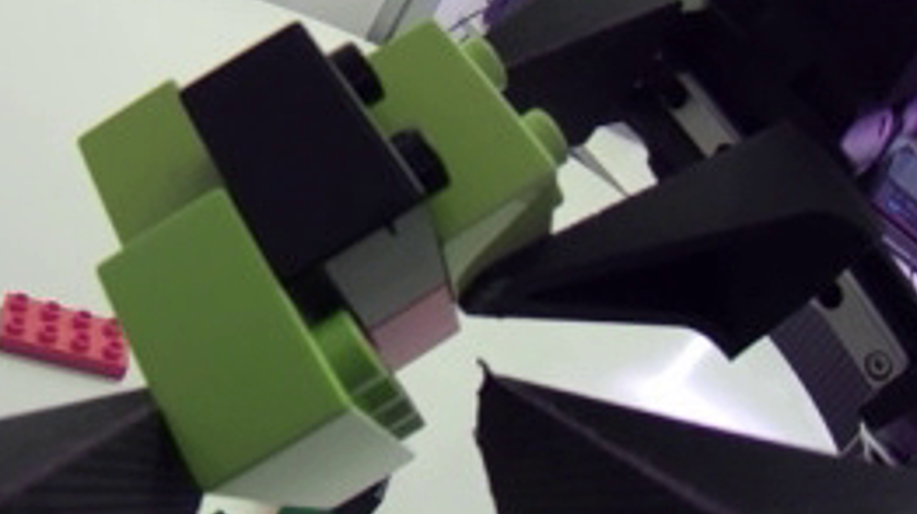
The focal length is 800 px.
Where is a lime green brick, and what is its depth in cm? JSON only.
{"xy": [253, 375], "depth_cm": 8.4}
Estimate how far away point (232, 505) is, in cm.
32.3
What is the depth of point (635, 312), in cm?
14.3
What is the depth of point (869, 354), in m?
0.142
